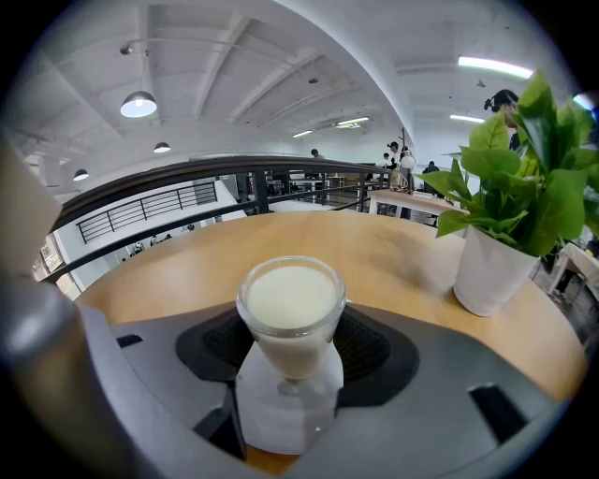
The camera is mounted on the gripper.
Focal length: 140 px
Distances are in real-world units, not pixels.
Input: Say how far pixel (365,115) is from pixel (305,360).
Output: 249.7 inches.
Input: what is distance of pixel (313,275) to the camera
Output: 3.2 inches.
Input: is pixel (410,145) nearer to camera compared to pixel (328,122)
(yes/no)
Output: Yes.
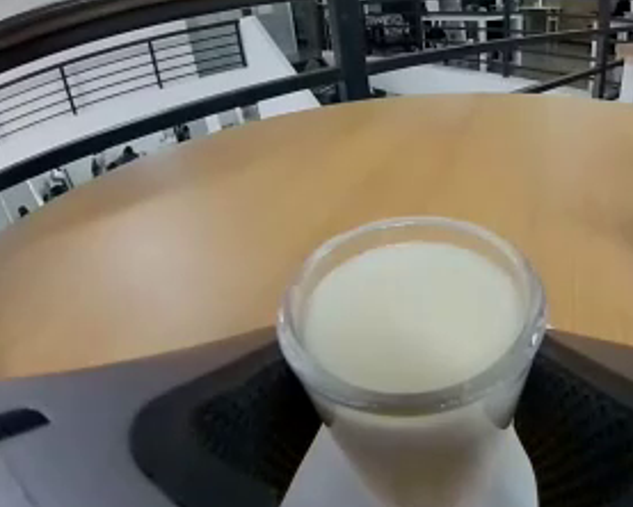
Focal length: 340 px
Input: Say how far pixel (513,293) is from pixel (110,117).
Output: 248.4 inches.
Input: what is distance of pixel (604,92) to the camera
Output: 42.5 inches.
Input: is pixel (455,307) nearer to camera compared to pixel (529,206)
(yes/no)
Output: Yes.
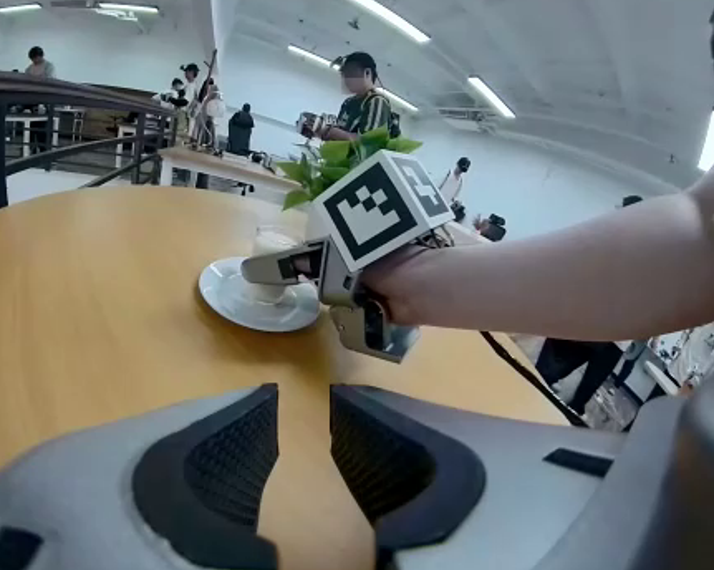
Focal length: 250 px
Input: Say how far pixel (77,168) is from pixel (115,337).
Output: 131.3 inches.
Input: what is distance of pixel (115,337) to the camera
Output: 5.9 inches.
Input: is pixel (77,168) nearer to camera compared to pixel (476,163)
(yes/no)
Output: Yes.
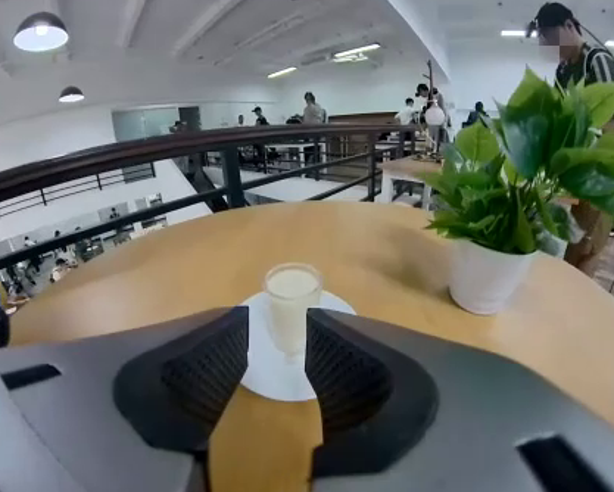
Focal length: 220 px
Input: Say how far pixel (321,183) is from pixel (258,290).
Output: 138.2 inches.
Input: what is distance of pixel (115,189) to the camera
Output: 161.5 inches.
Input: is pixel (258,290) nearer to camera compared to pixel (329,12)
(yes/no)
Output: Yes.
